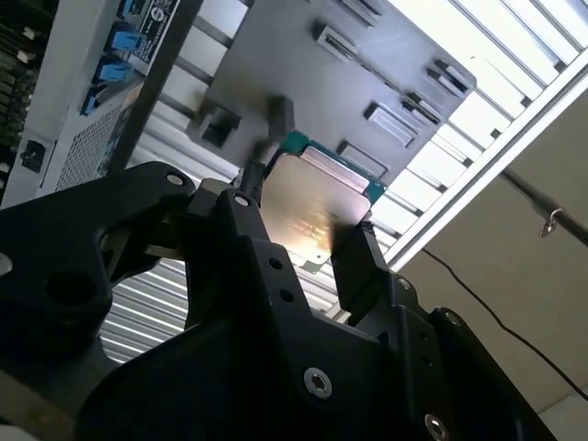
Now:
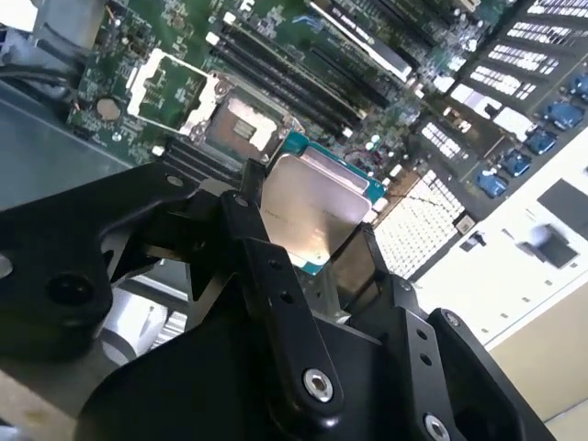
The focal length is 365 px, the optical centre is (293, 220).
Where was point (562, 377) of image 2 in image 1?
[528, 380]
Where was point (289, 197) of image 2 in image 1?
moved
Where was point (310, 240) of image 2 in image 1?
moved
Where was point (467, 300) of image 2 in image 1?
hidden
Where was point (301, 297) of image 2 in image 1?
on the gripper
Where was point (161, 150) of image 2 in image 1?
out of view
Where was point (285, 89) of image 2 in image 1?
out of view
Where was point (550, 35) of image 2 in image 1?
out of view
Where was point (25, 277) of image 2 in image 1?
on the gripper
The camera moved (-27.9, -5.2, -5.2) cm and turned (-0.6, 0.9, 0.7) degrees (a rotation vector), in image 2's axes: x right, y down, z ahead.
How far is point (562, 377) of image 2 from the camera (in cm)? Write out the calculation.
In image 1: (528, 380)
Lens distortion: small
Without the rotation = (528, 380) rotated by (0.6, -0.9, -0.7) degrees = (521, 371)
Shift in x = 521 - 562 = -41 px
Pixels from centre = 521 - 293 = 228 px
Depth = (focal length × move right - pixels from centre × move ahead) / shift = (365 × (-27.9) - 228 × (-5.2)) / (-41) = (-10183.5 - (-1185.6)) / (-41) = -8997.9 / (-41) = 219.5 cm
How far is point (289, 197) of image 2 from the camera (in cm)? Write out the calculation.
In image 1: it moved, so can't triangulate
Estimated depth ≈ 13.4 cm
